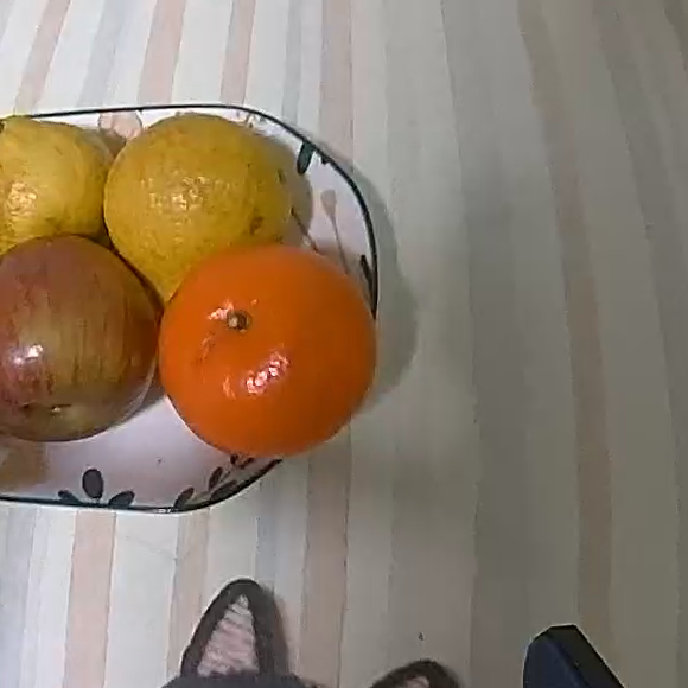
The big orange at pixel <268, 336> is fixed in place; which horizontal direction should the plate at pixel <142, 464> be shifted to reach it?
A: left
B: right
B

Which vertical direction in the frame gets the plate at pixel <142, 464> over to the big orange at pixel <268, 336>?
A: up
B: down
A

So the gripper opens to 6 in. Is the big orange at pixel <268, 336> too wide for it?
A: Yes
B: No
B

